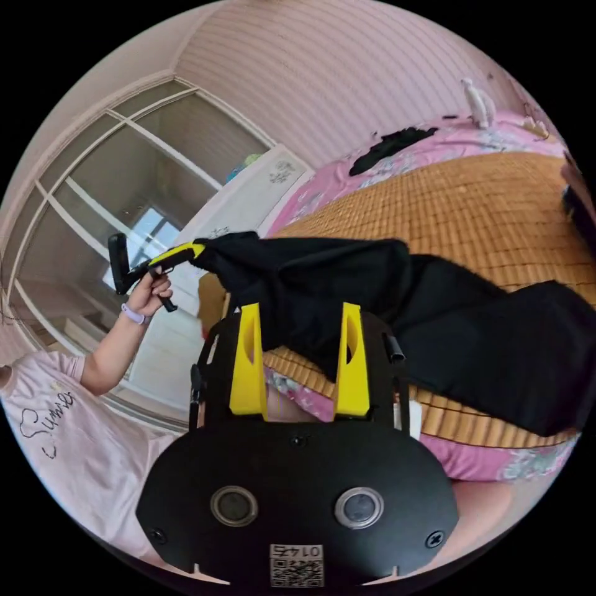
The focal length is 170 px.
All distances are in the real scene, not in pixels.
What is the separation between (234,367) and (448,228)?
532mm

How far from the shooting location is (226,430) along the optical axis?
0.04 metres

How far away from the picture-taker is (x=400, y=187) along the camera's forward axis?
0.54 meters

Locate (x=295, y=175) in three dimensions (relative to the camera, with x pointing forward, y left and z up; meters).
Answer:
(1.538, 0.029, 1.341)

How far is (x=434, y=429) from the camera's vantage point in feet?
0.56

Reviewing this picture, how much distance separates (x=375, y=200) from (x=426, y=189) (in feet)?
0.71

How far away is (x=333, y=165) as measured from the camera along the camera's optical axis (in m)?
1.36

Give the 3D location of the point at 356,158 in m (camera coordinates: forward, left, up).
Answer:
(1.067, -0.466, 1.164)

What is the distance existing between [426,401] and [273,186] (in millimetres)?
1793

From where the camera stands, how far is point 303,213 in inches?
44.12

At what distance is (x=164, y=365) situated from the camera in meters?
1.11

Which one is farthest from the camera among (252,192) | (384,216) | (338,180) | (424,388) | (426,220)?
(252,192)

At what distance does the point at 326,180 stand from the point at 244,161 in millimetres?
989

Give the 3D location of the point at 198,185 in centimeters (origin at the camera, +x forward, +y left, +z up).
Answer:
(121.5, 91.2, 107.7)

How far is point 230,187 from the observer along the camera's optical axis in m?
1.22

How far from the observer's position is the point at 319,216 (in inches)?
34.96

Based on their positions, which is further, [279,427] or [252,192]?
[252,192]

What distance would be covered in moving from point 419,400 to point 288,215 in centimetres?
145.3

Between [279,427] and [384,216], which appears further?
[384,216]

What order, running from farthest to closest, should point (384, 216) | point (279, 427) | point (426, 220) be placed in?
point (384, 216), point (426, 220), point (279, 427)

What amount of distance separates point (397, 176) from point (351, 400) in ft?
2.99

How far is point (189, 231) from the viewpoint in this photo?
1.08 meters

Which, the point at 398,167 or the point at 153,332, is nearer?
the point at 398,167
